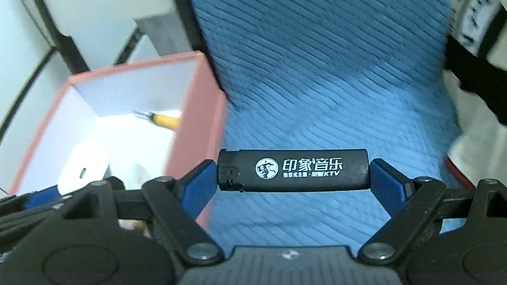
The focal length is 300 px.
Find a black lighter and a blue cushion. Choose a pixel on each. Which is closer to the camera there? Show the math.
Black lighter: pixel (293, 168), depth: about 13.8 cm
Blue cushion: pixel (308, 5), depth: about 38.0 cm
Depths: 13.8 < 38.0
Answer: black lighter
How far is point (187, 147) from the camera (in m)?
0.353
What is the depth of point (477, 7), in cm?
33.2
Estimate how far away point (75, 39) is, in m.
0.489
